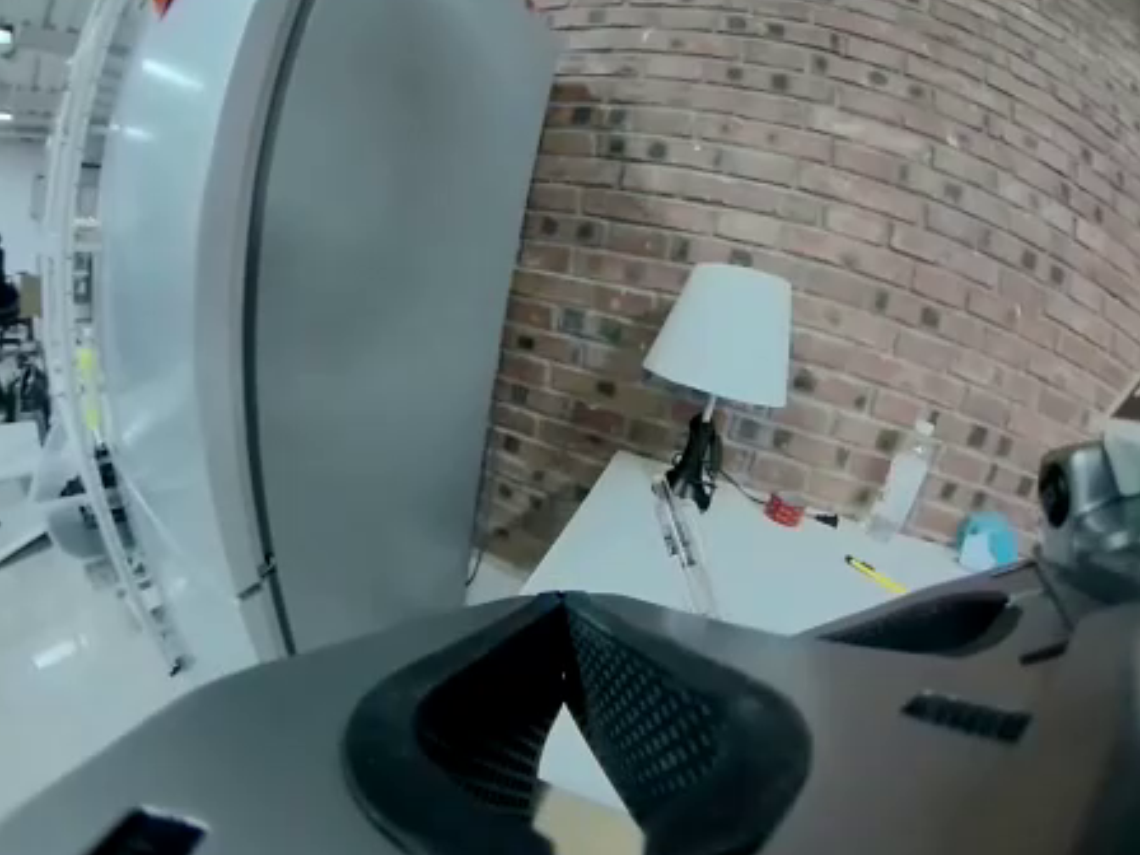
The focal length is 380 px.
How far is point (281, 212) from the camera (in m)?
0.272
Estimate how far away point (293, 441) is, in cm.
36.0
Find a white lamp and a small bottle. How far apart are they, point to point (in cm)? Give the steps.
White lamp: pixel (729, 334), depth ≈ 47.0 cm
Small bottle: pixel (909, 466), depth ≈ 51.5 cm
Offset across the image ≈ 43.4 cm
Depth offset = 51.5 - 47.0 = 4.5 cm
Straight-line distance = √(offset across the image² + depth offset²) = √(43.4² + 4.5²) = 43.6 cm
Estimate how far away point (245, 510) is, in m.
0.307
